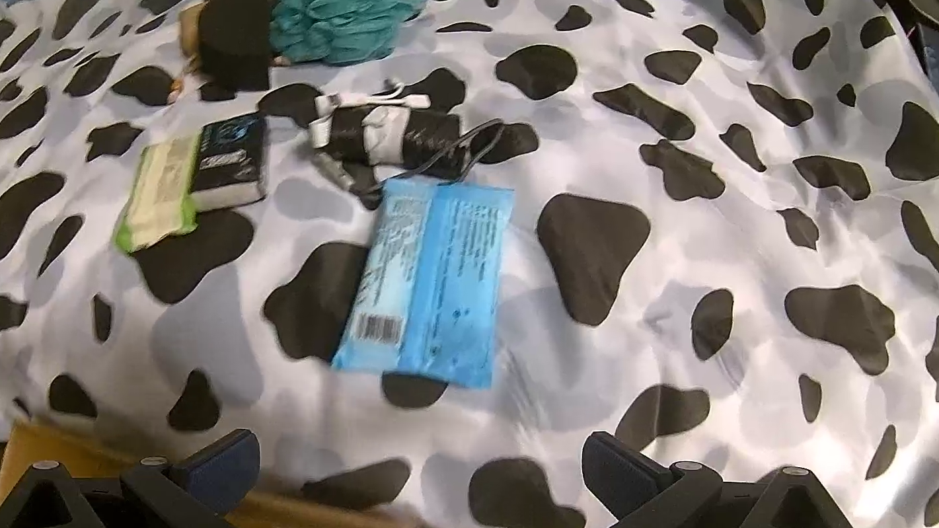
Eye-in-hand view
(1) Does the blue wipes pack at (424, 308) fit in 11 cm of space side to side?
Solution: Yes
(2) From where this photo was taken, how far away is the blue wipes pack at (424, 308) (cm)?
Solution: 25.7
